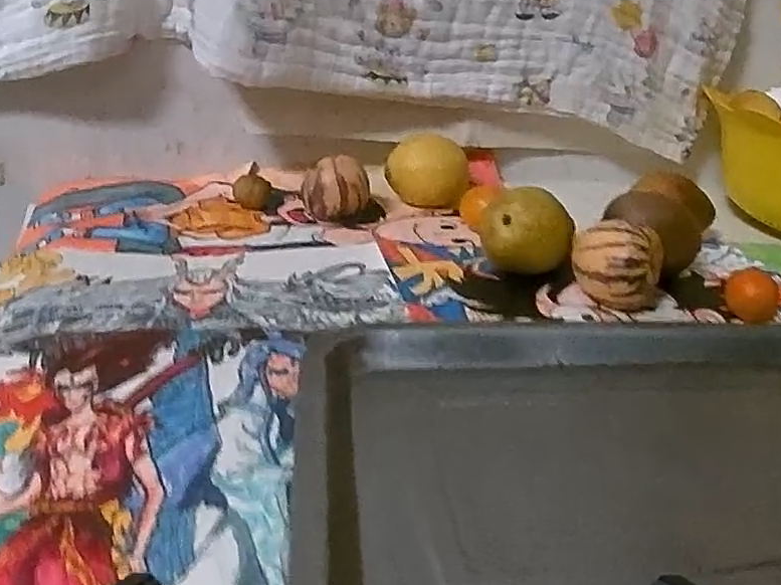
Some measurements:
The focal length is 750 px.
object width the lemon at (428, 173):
0.061 meters
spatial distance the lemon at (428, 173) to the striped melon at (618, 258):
0.192 meters
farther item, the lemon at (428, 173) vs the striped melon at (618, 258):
the lemon
